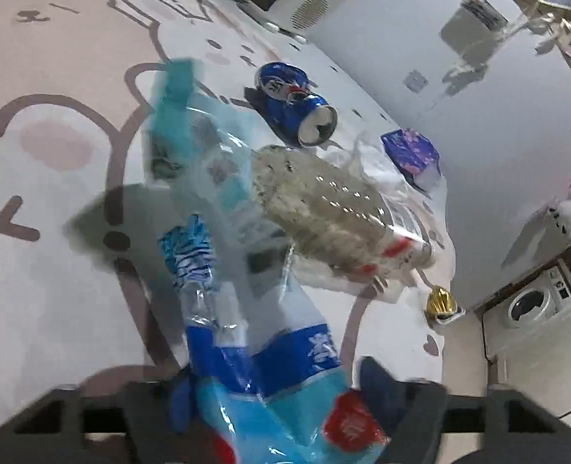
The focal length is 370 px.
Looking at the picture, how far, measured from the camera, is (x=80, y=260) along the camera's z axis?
0.511ft

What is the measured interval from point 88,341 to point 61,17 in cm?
33.0

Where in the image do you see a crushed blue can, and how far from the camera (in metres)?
[295, 104], 0.384 metres

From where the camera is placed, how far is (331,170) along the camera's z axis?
0.863 feet

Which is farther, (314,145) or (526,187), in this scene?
(526,187)

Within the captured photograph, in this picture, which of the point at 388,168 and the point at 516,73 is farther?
the point at 516,73

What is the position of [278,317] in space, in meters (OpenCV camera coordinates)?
(-0.002, 0.031, 0.132)

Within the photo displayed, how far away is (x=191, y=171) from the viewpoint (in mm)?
152

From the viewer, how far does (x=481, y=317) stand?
2.892m

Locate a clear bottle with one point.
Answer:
(325, 207)

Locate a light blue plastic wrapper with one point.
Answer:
(235, 312)

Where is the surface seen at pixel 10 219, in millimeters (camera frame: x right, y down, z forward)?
(-128, -10, 141)

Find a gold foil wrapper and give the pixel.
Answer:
(440, 302)

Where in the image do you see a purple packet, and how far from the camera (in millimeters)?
(410,152), 662 millimeters

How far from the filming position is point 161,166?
0.510 ft

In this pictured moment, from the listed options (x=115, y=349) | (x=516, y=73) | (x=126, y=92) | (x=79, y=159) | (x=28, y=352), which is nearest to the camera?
(x=28, y=352)

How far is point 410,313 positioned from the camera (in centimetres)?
33.4

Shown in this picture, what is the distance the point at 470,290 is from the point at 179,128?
119.0 cm

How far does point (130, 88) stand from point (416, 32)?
947 mm

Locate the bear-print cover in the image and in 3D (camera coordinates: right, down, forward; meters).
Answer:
[10,212], at (-0.131, -0.014, 0.143)

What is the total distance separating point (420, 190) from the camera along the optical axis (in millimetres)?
685

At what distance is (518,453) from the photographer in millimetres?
55

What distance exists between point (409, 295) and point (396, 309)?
4.3 centimetres
